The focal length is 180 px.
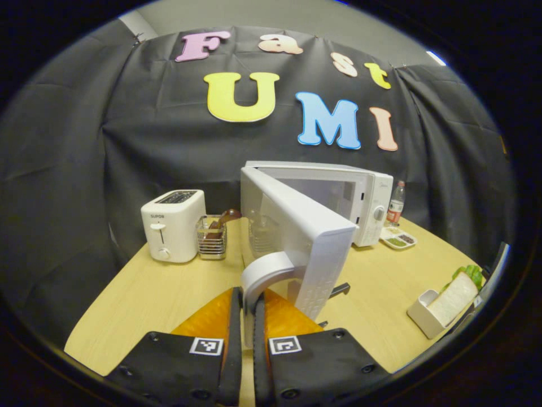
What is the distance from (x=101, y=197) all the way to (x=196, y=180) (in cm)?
47.9

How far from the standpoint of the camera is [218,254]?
48.5cm

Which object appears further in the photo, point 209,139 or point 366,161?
point 366,161

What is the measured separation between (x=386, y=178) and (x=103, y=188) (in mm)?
1111

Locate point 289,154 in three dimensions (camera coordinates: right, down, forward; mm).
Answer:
(89, -258, 806)

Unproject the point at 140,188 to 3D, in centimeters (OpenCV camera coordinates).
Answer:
(-59.7, -8.4, 67.1)

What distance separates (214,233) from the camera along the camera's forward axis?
1.536ft

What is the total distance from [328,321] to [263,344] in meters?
0.294

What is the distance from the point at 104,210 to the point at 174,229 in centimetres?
54.2

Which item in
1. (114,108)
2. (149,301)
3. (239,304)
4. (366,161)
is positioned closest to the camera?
(239,304)

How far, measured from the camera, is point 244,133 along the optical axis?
731 millimetres

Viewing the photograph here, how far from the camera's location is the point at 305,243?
102mm

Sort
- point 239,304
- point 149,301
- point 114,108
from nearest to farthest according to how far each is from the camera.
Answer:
point 239,304, point 149,301, point 114,108

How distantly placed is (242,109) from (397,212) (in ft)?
2.848

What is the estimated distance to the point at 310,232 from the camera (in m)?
0.098

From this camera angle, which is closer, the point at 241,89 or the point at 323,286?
the point at 323,286

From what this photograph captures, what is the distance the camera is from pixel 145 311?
0.238m

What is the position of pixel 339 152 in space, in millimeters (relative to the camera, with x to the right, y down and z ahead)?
(360, -292, 853)

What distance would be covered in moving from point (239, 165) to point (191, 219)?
39.3cm

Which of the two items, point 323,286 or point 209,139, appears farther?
point 209,139

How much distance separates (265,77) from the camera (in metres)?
0.686

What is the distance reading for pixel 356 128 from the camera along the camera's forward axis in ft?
2.718

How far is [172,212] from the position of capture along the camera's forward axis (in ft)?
1.291
